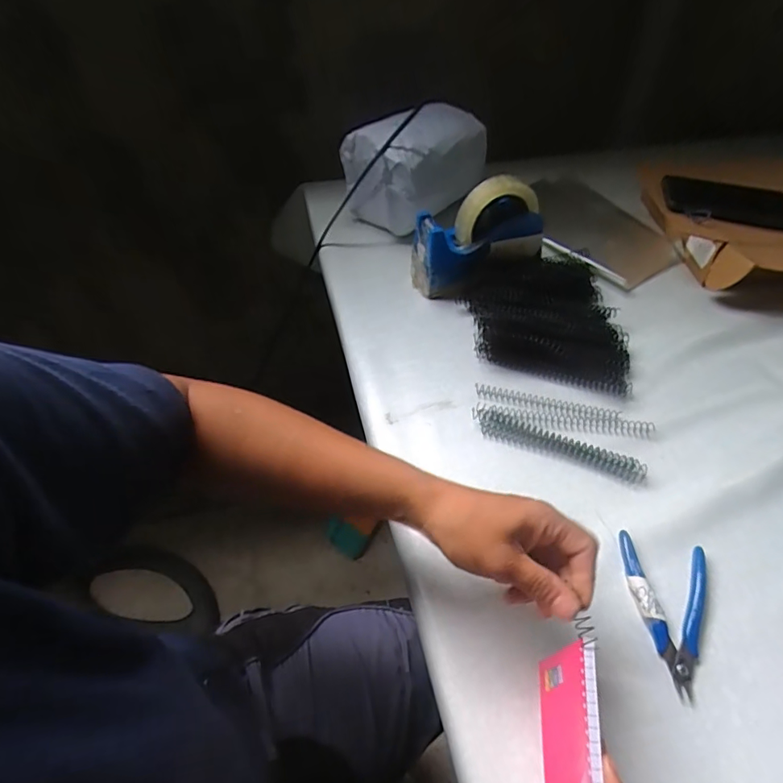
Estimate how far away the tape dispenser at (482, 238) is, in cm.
59.2
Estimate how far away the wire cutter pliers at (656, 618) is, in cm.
39.4
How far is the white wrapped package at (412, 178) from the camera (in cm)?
68.4
